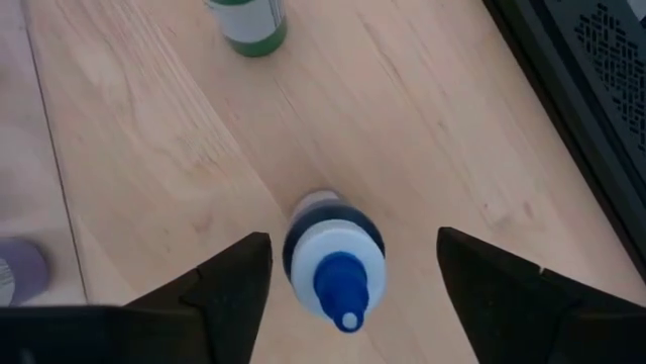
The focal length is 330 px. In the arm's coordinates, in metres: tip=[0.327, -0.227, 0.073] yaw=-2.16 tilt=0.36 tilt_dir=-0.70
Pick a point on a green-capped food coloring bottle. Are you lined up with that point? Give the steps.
Green-capped food coloring bottle: pixel (252, 23)
Where the gripper would land: (355, 238)
Error right in the picture ≈ -0.040 m
Error up in the picture ≈ 0.085 m
Picture right, in the arm's axes = (cos(yaw), sin(yaw)) = (cos(-2.16), sin(-2.16)) = (-0.556, -0.831)
Picture up, in the arm's axes = (-sin(yaw), cos(yaw)) = (0.831, -0.556)
Move = error right × picture right + error up × picture up = -0.040 × (-0.556, -0.831) + 0.085 × (0.831, -0.556) = (0.093, -0.014) m
New position = tip + move = (0.327, -0.227) + (0.093, -0.014) = (0.420, -0.241) m
Distance to move = √(0.093² + (-0.014)²) = 0.094 m
Lined up (within 0.02 m)? 0.094 ≥ 0.02, so no
